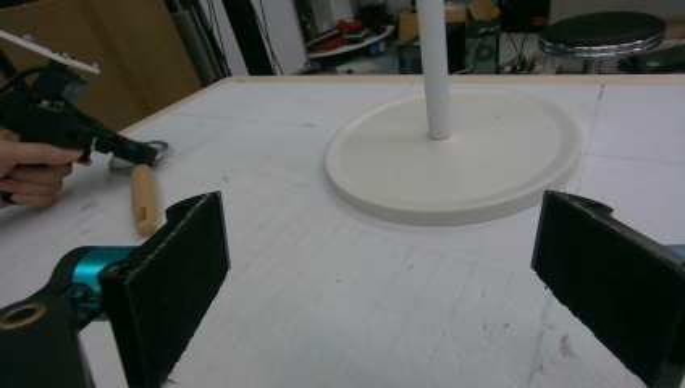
nearer of pixel (302, 214) and pixel (467, 356) ... pixel (467, 356)
distance from pixel (323, 52) to pixel (467, 356) ... 289.9 cm
pixel (323, 52) distance from lens ... 279.1 cm
pixel (621, 42) range from camera ... 95.5 cm
pixel (102, 105) depth (from camera) ... 179.1 cm
pixel (102, 105)–pixel (99, 149) distance ... 178.2 cm
pixel (545, 34) distance to camera ... 112.6 cm
